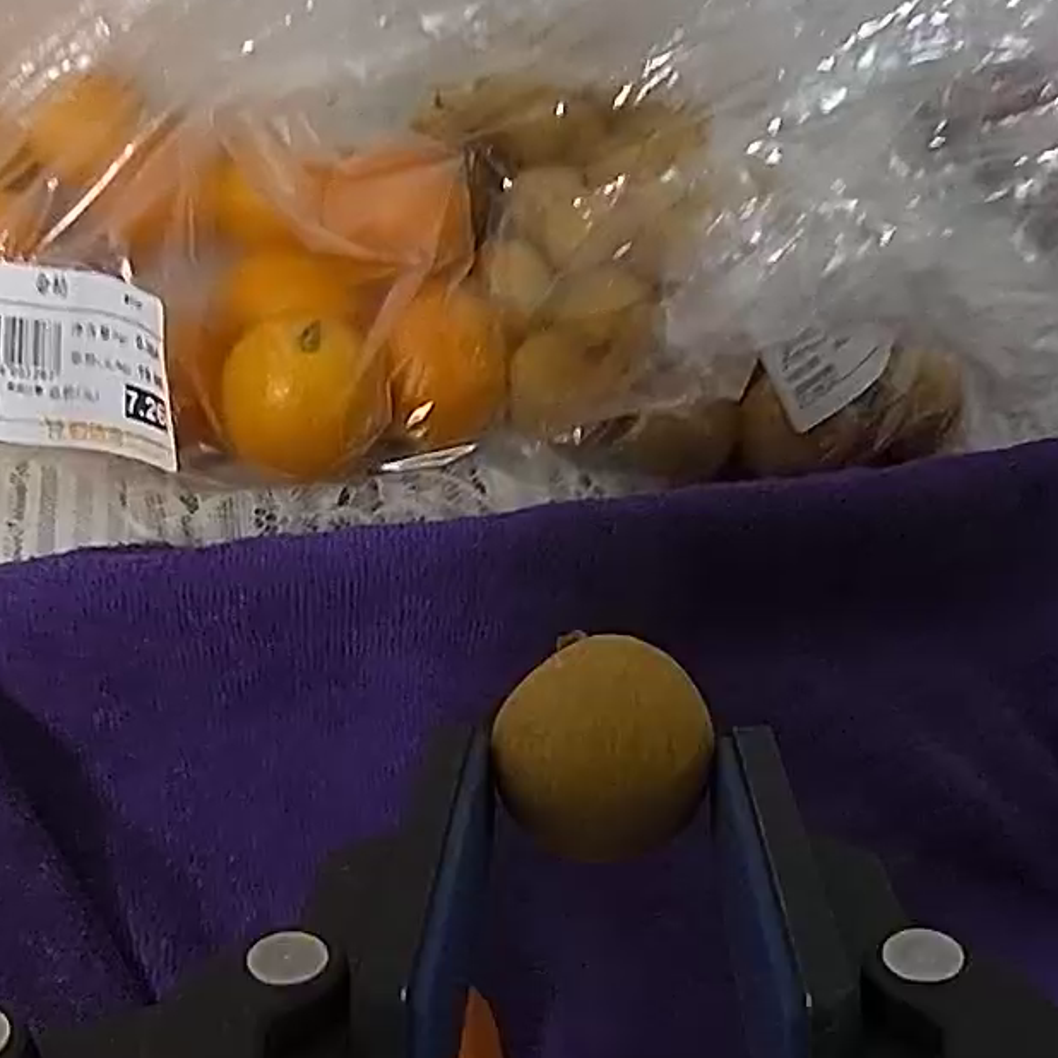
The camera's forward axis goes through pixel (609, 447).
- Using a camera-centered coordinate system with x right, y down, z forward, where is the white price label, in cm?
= -10.3, -2.4, 18.4
